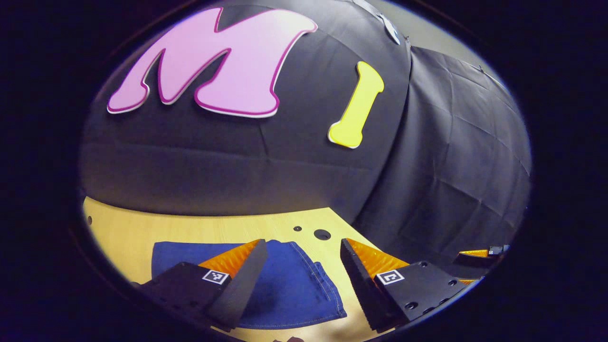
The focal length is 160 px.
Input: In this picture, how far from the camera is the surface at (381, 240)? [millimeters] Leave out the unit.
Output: 658
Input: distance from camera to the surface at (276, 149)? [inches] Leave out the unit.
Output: 12.7
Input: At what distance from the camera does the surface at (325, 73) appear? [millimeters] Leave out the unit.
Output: 248
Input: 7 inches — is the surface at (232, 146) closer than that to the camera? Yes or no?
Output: no
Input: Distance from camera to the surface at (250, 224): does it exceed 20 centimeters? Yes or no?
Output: yes
